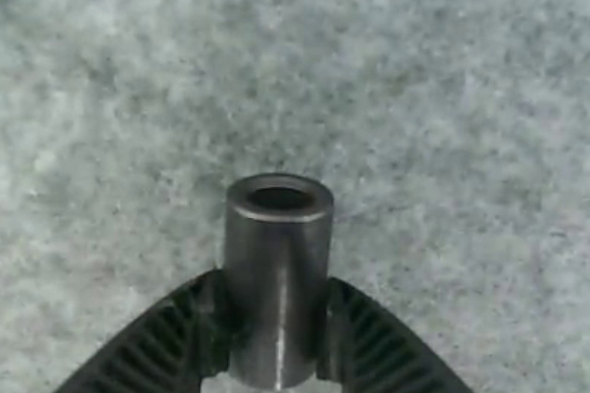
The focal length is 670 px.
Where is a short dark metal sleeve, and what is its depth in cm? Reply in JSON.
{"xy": [279, 221], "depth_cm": 10.9}
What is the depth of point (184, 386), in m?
0.101
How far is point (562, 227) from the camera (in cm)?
13.7
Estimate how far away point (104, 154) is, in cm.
13.5
